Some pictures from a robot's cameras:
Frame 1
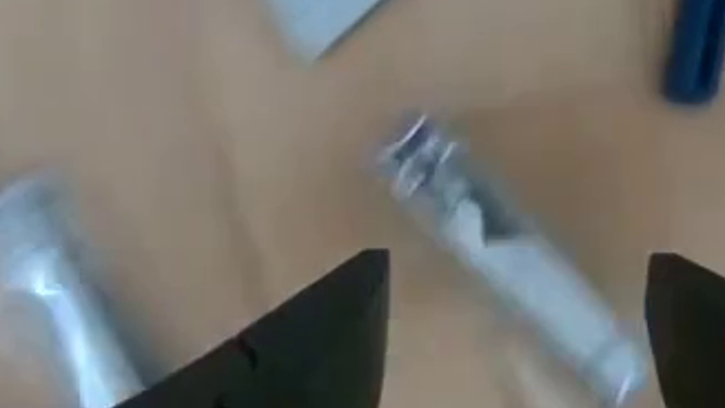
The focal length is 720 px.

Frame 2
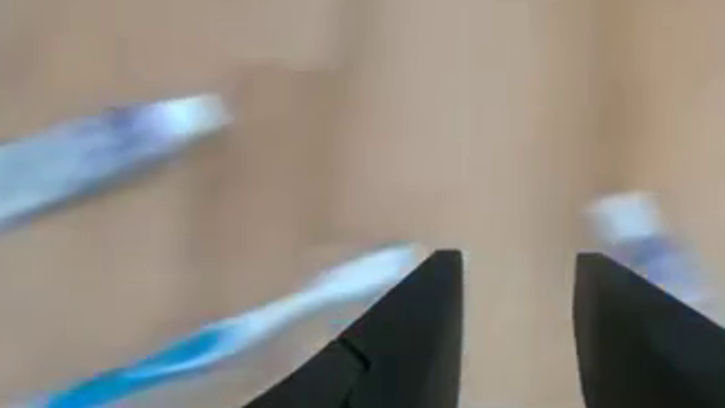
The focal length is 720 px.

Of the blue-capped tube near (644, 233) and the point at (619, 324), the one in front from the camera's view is the point at (619, 324).
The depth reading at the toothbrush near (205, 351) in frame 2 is 11 inches.
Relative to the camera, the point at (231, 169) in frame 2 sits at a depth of 12 inches.
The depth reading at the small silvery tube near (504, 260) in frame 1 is 6 inches.
